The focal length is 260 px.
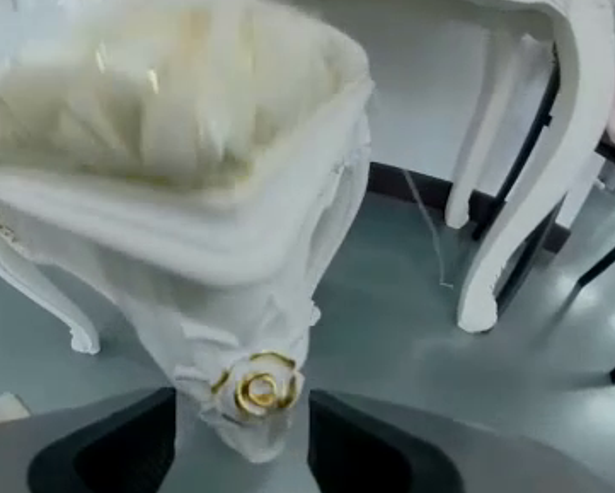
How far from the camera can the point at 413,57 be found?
0.610 metres

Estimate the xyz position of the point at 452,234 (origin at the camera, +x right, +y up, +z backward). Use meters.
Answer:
(0.433, 0.039, -0.759)

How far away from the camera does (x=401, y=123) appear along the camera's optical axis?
725mm

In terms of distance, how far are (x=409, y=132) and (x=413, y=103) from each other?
0.082 meters

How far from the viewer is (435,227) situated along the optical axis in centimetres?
76.9

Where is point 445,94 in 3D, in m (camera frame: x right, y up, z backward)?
(0.390, 0.407, -0.647)

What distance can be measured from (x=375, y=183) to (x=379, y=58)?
372 millimetres

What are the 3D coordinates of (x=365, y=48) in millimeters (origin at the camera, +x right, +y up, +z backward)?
(180, 531, -626)

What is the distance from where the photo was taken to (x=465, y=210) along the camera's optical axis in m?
0.772

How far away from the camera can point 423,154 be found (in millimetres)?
759

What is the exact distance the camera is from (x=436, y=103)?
0.666 meters

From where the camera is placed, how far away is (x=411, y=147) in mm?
758

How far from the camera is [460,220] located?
0.789m

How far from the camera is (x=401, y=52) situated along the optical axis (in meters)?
0.609
